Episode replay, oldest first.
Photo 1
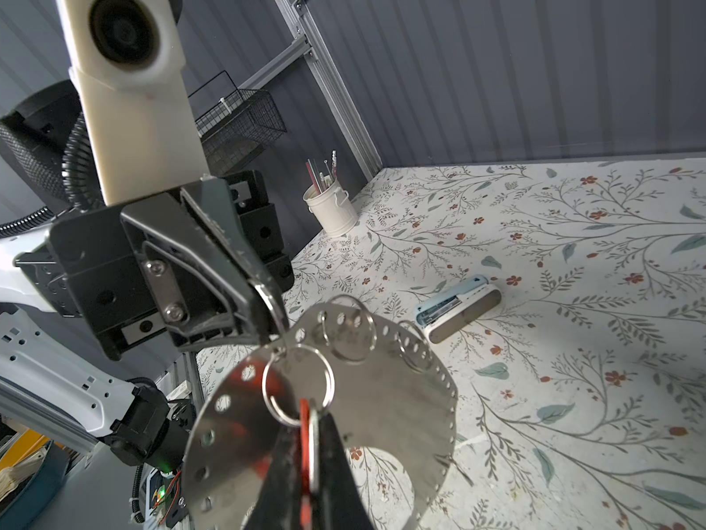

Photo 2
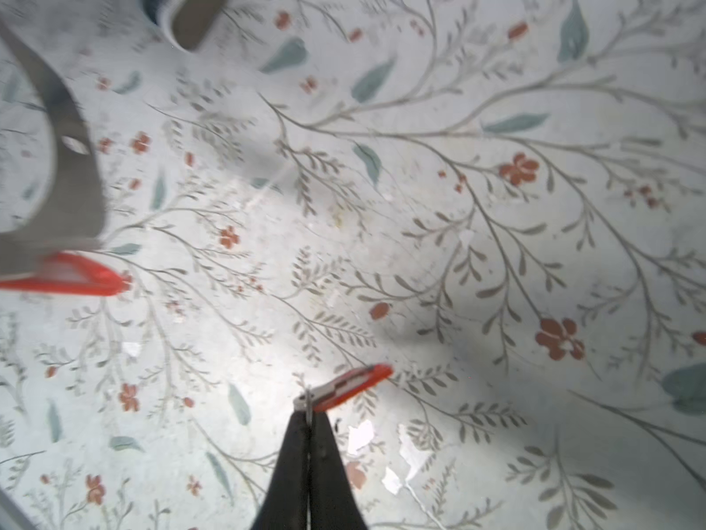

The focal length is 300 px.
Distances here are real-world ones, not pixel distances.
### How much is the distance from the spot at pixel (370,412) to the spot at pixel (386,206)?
102 mm.

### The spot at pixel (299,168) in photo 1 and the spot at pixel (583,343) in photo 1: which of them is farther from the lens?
The spot at pixel (299,168) in photo 1.

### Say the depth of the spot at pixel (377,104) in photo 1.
770 mm.

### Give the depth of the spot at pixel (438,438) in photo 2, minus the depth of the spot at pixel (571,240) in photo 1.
-273 mm.

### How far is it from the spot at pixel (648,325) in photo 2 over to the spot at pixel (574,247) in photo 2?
39 mm.

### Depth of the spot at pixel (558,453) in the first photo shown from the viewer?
288 mm.

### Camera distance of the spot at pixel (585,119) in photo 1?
509 mm.

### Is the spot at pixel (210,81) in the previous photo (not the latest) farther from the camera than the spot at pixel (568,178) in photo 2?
Yes.

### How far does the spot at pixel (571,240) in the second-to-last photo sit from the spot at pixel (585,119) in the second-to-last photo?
211 mm.

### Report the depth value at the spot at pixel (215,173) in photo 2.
186 mm.

